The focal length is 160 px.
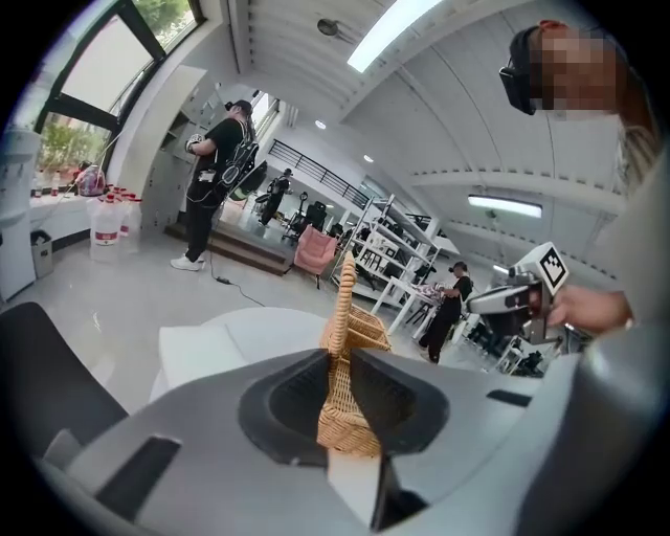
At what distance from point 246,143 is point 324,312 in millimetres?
1933

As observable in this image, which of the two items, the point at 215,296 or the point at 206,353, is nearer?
the point at 206,353

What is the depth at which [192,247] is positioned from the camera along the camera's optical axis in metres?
1.15

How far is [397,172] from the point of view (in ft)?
9.31

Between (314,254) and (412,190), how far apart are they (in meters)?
2.62

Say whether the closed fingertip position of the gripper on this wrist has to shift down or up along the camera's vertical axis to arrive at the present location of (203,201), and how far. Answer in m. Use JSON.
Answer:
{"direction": "up", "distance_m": 0.640}

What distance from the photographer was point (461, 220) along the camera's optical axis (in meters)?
3.28

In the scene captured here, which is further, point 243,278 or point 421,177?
point 421,177

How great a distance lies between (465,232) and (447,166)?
206.7 centimetres

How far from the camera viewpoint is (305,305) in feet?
6.05

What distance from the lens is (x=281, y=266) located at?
2328 millimetres

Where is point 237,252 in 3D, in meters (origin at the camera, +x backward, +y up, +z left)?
(-1.928, 0.234, 1.338)

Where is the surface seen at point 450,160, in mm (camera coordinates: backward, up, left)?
(-1877, 1753, -1840)

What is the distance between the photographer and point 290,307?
1.65m

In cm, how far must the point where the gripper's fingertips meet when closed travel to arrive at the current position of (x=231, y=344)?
15.3

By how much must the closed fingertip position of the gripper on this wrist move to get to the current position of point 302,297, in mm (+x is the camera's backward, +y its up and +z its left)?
(-1869, -306, 440)

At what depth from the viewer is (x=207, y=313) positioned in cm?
94.0

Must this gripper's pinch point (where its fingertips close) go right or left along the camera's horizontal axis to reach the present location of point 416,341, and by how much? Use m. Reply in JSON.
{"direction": "right", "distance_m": 1.418}

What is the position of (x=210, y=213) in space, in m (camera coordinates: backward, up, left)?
(-1.141, 0.509, 1.110)

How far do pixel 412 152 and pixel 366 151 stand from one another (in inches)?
33.07

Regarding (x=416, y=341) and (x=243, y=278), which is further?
(x=416, y=341)

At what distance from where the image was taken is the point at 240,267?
182.2cm

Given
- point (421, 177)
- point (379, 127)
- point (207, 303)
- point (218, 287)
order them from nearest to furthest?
point (207, 303) < point (218, 287) < point (379, 127) < point (421, 177)

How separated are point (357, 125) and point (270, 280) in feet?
9.78

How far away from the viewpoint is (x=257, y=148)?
3.478 ft

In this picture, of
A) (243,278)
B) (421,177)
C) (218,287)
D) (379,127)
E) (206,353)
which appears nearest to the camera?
(206,353)

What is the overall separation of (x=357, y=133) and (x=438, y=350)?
3.91 meters
